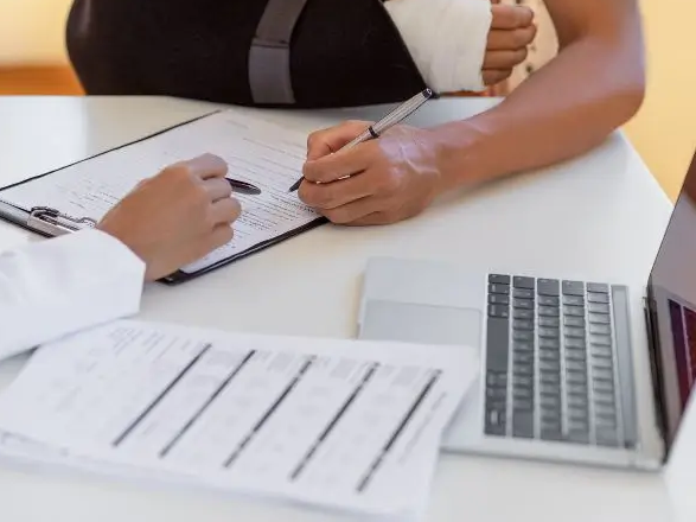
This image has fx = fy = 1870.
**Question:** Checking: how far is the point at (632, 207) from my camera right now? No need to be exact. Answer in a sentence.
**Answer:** The point at (632, 207) is at a depth of 155 cm.

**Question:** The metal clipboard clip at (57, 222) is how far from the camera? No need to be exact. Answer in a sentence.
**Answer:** Seen from the camera, the metal clipboard clip at (57, 222) lies at a depth of 147 cm.

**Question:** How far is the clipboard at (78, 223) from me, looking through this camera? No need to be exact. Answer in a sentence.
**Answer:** Seen from the camera, the clipboard at (78, 223) lies at a depth of 147 cm.

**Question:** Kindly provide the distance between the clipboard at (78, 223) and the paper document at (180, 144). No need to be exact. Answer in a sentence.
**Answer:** Between the clipboard at (78, 223) and the paper document at (180, 144), the distance is 21 cm.

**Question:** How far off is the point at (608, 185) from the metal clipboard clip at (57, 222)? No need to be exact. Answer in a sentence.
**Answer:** A straight line from the metal clipboard clip at (57, 222) to the point at (608, 185) would be 48 cm long.

